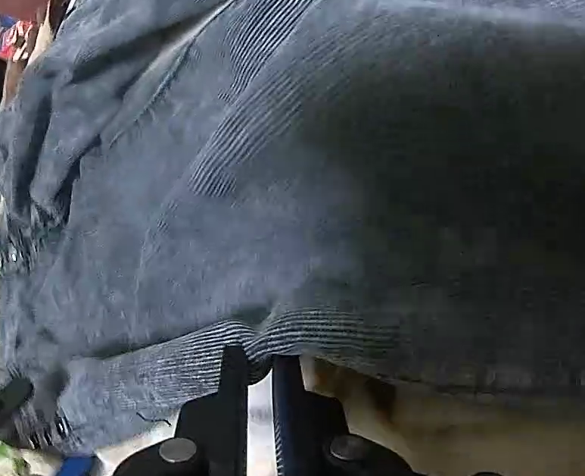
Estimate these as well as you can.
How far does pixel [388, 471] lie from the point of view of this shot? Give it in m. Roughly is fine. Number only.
0.07

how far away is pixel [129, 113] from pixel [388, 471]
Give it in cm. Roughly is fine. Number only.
22

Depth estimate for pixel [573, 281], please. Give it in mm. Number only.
88

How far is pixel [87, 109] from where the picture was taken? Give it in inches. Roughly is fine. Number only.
10

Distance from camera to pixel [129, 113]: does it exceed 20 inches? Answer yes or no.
no

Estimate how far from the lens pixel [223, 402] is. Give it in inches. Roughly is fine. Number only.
4

